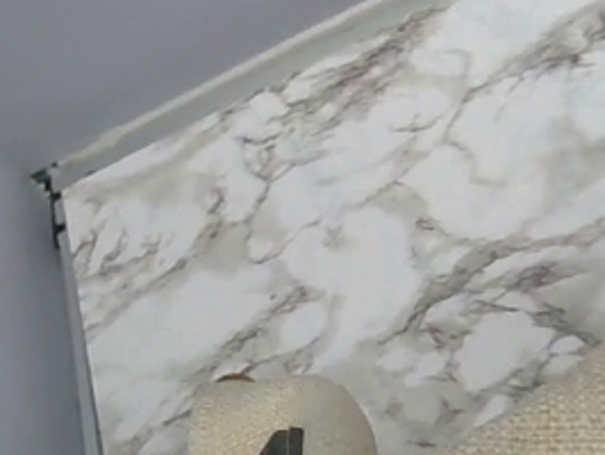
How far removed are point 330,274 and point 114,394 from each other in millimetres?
168

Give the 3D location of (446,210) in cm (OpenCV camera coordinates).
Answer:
(8.9, -1.0, 55.2)

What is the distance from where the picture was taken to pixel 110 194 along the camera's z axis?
67.0 cm

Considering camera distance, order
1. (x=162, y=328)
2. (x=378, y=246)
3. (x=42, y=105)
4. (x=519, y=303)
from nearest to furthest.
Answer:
(x=519, y=303)
(x=378, y=246)
(x=162, y=328)
(x=42, y=105)

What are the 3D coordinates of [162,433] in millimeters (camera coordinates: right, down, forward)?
(-90, 132, 567)

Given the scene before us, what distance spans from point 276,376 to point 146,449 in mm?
100

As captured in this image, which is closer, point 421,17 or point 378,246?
point 378,246

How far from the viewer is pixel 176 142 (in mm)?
665

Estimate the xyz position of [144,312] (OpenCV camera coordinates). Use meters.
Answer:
(-0.107, 0.059, 0.612)

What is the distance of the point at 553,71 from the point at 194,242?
261mm

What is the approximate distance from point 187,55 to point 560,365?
34.9 cm

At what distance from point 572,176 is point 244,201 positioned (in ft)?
0.716

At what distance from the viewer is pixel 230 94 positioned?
0.664 m

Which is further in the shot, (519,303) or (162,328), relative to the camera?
(162,328)

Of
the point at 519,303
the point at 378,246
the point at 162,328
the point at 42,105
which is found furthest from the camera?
the point at 42,105

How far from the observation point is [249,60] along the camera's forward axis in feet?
2.194

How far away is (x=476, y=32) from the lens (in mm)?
600

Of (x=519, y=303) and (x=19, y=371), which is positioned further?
(x=19, y=371)

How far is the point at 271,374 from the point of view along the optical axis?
55.3 centimetres

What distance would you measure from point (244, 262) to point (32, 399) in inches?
6.81

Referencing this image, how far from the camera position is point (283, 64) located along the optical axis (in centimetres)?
65.6

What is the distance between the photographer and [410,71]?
0.608 metres

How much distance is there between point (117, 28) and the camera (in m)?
0.626
